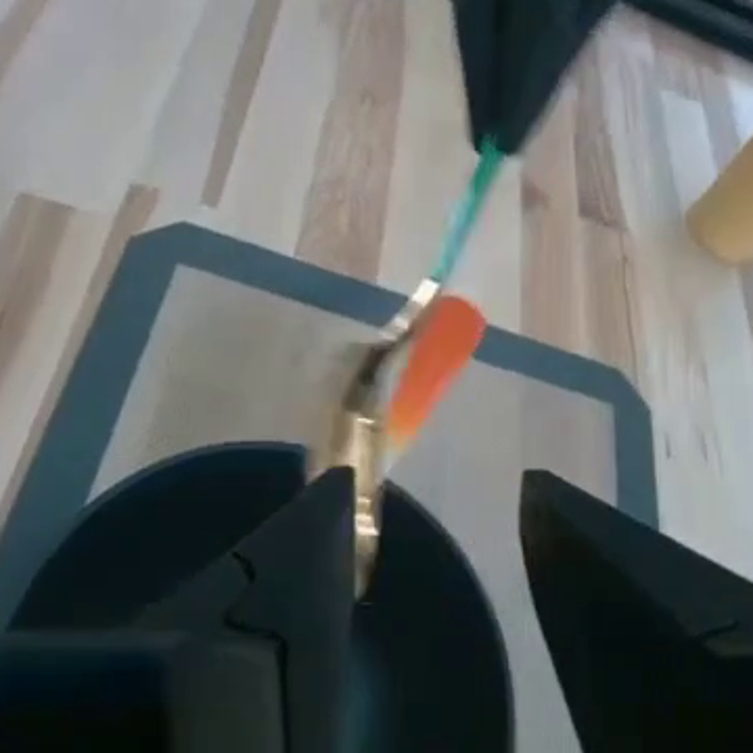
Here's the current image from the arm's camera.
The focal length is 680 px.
the black bowl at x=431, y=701 separation from fingertips (m) = 0.132
